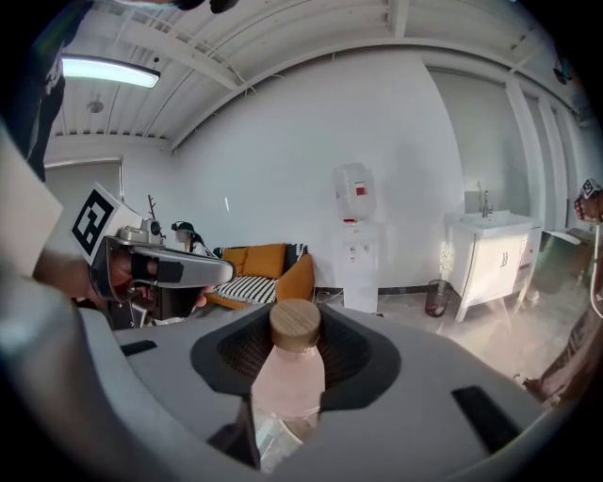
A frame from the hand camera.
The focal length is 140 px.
(1) What's the camera depth reading for the point at column 212, row 123? Report lengths in meters. Format: JSON
Solution: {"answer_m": 1.67}
(2) what depth is the round wooden cap @ column 294, row 325 at
Report lengths in meters. Format: JSON
Solution: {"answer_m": 0.08}
(3) Next, the distance between the point at column 327, row 105 and the round wooden cap @ column 294, row 325. Report lengths in meters. Format: JSON
Solution: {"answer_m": 1.76}
(4) Which of the point at column 370, row 217 or the point at column 260, row 235 is the shorter distance from the camera? Format: JSON
Solution: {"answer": "point at column 370, row 217"}
(5) Compare the point at column 187, row 279 with the point at column 430, row 204: which one is closer to the camera? Format: JSON
Solution: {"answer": "point at column 187, row 279"}
(6) Looking at this photo, is the point at column 327, row 105 or the point at column 247, row 250 farther from where the picture was taken? Format: JSON
Solution: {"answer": "point at column 247, row 250"}
(7) The point at column 370, row 217 and the point at column 247, row 250: distance? Report lengths in meters. Format: JSON
Solution: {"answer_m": 1.41}
